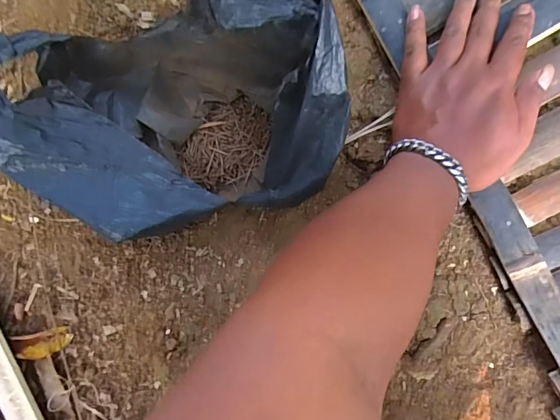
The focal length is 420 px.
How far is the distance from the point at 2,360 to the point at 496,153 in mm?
523

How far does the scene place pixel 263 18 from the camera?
0.867 ft

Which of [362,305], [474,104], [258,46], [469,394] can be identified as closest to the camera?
[362,305]

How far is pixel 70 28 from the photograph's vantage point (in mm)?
433

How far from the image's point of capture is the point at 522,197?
0.368 metres

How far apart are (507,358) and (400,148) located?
237 mm

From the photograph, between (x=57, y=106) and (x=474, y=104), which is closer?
(x=474, y=104)

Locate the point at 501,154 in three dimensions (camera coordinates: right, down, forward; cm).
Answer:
(17.1, -4.3, 31.7)

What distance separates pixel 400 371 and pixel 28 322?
1.321 ft

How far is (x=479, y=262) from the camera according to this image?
1.258 feet

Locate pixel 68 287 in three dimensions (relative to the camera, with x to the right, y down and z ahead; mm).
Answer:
(-226, 83, 450)

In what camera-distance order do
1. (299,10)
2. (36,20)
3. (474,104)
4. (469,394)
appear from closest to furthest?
(299,10) < (474,104) < (469,394) < (36,20)

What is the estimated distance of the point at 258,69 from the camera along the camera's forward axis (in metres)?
0.364

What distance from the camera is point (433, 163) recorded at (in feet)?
1.024

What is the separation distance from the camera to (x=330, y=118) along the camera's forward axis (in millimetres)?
293

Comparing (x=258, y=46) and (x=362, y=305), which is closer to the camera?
(x=362, y=305)

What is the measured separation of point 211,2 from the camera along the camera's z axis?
0.264 m

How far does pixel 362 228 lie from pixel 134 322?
12.49 inches

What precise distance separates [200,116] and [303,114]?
0.147 m

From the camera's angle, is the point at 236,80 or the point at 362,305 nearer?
the point at 362,305

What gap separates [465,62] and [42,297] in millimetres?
475

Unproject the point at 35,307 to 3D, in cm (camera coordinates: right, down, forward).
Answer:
(-26.6, 10.7, 45.8)

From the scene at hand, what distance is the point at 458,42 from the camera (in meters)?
0.341
